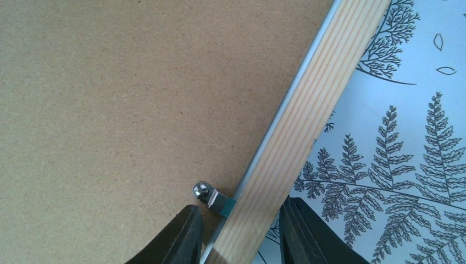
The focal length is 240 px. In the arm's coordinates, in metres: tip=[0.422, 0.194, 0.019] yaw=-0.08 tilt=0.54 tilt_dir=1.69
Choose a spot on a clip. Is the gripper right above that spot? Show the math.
Clip: at (211, 197)
Where the gripper would land: (238, 218)
Error right in the picture ≈ -0.012 m
Error up in the picture ≈ 0.008 m
Picture right, in the arm's axes = (cos(yaw), sin(yaw)) = (cos(-0.08), sin(-0.08)) = (0.997, -0.080)
Picture up, in the arm's axes = (-sin(yaw), cos(yaw)) = (0.080, 0.997)
Move = error right · picture right + error up · picture up = -0.012 · (0.997, -0.080) + 0.008 · (0.080, 0.997) = (-0.011, 0.009) m
Target = tip + move = (0.422, 0.194) + (-0.011, 0.009) = (0.411, 0.203) m
Distance to move = √((-0.011)² + 0.009²) = 0.014 m
Lined up (within 0.02 m)? 0.014 < 0.02, so yes
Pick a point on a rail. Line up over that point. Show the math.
Rail: at (313, 99)
Where the gripper would land: (238, 218)
Error right in the picture ≈ 0.029 m
Error up in the picture ≈ 0.045 m
Picture right, in the arm's axes = (cos(yaw), sin(yaw)) = (cos(-0.08), sin(-0.08)) = (0.997, -0.080)
Picture up, in the arm's axes = (-sin(yaw), cos(yaw)) = (0.080, 0.997)
Move = error right · picture right + error up · picture up = 0.029 · (0.997, -0.080) + 0.045 · (0.080, 0.997) = (0.033, 0.043) m
Target = tip + move = (0.422, 0.194) + (0.033, 0.043) = (0.455, 0.237) m
Distance to move = √(0.033² + 0.043²) = 0.054 m
Lined up already (within 0.02 m)? 0.054 ≥ 0.02, so no
